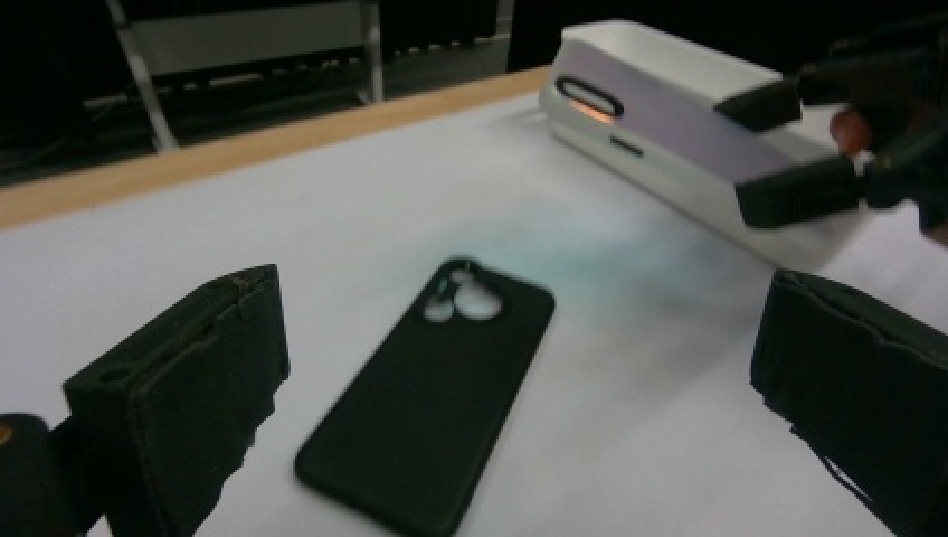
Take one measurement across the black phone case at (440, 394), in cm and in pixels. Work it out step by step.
True size ≈ 7.5 cm
Opposite edges: (370, 359), (502, 425)
Apparent size = √((502 − 370)² + (425 − 359)²) = 148 px
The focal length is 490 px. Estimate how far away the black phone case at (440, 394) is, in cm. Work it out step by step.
Depth = focal length × true size ÷ apparent size = 490 × 7.5 ÷ 148 = 24.8 cm
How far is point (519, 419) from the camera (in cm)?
24.3
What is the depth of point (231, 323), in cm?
7.4
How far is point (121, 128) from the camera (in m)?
1.650
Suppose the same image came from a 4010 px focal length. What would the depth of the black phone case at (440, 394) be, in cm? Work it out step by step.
Depth = focal length × true size ÷ apparent size = 4010 × 7.5 ÷ 148 = 203.2 cm
